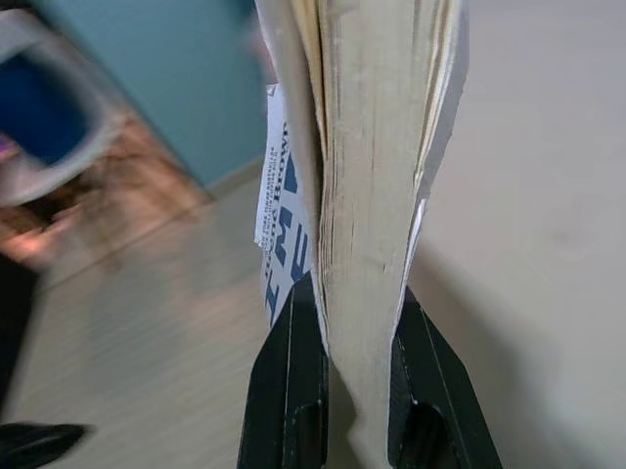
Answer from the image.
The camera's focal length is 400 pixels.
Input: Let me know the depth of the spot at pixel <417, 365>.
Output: 7.0 centimeters
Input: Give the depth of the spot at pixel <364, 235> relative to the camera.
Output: 6.9 centimeters
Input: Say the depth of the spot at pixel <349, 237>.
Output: 6.9 centimeters
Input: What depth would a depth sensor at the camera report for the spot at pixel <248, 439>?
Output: 6.1 centimeters
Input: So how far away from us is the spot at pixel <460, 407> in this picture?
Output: 6.5 centimeters
